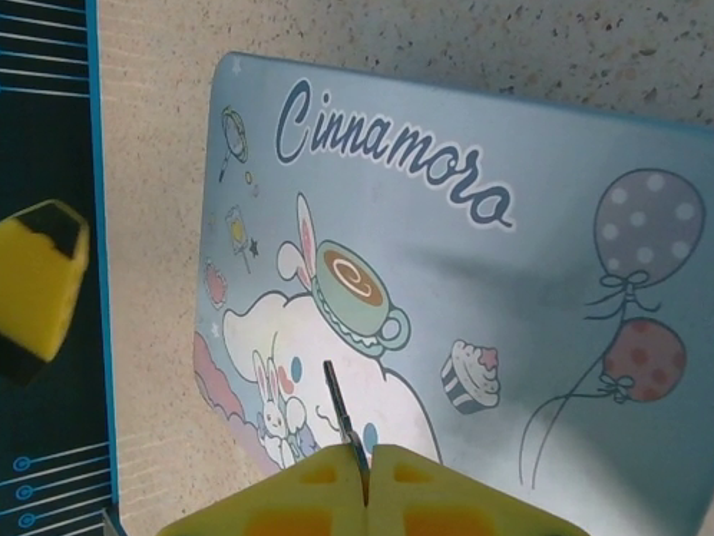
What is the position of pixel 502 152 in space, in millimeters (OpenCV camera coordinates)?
(25, -20, 98)

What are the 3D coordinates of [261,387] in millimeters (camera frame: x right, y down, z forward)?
(-29, 36, 170)

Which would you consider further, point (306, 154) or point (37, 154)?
point (37, 154)

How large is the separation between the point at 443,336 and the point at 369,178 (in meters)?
0.039

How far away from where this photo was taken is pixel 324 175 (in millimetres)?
139

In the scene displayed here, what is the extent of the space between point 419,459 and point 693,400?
0.039 metres

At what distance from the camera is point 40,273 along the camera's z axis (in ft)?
0.677

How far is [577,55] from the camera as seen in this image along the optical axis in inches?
6.54

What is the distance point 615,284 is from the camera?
0.083 meters

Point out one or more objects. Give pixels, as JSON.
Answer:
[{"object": "key", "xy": [340, 417]}]

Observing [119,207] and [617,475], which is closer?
[617,475]

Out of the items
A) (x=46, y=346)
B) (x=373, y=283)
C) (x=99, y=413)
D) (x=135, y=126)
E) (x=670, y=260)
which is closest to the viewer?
(x=670, y=260)

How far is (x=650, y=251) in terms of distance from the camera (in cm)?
7.9

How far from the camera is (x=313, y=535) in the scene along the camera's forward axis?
0.072 meters

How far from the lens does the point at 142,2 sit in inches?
18.08

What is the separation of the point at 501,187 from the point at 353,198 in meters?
0.041

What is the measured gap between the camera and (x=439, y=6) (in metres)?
0.207

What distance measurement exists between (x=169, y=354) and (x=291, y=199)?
36.4 centimetres
